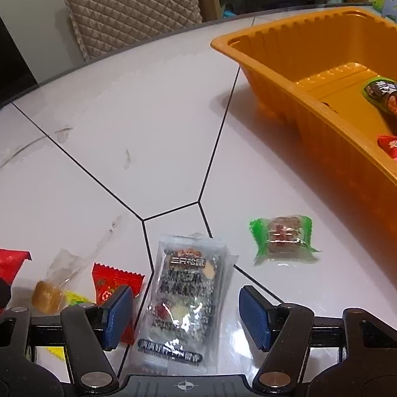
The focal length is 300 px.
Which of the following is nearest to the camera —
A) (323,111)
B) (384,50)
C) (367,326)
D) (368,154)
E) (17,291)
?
(367,326)

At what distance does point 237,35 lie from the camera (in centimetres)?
25.0

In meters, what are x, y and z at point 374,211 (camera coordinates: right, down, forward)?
(0.125, 0.008, 0.191)

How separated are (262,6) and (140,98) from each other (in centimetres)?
105.5

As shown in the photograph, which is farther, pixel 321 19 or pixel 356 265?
pixel 321 19

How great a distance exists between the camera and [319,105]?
17.2 cm

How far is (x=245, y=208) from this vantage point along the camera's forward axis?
21.8cm

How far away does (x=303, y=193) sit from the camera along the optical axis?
0.714 feet

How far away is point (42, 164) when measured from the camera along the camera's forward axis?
0.301m

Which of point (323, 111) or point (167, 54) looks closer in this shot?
point (323, 111)

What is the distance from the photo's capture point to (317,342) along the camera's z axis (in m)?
0.082

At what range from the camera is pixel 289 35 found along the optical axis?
26.7 cm

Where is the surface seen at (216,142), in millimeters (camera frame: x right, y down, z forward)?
(16, -49, 266)

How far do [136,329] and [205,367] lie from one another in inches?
2.05

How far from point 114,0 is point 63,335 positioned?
3.427 ft

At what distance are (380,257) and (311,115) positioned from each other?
0.106m

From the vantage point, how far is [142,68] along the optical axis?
38.4 centimetres
